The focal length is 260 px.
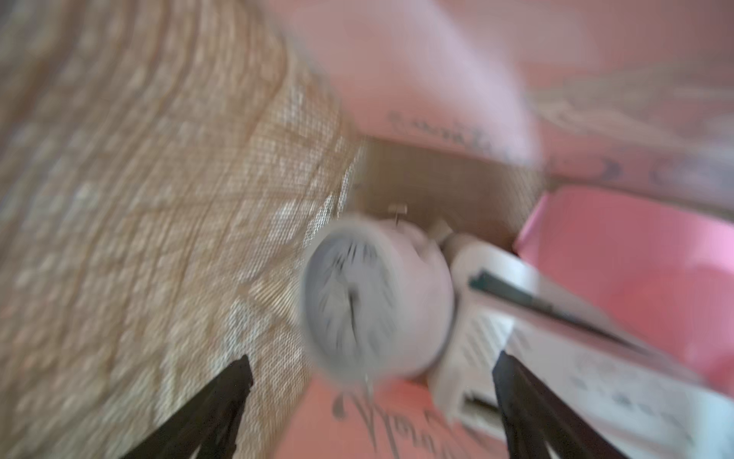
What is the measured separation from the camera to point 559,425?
0.063 meters

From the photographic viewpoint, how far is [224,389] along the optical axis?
79mm

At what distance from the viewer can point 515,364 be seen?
8.6 cm

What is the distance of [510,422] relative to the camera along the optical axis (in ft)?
0.273

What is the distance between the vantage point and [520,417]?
0.079 metres

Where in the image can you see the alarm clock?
(357,302)

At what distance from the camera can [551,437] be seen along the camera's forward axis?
6.5cm
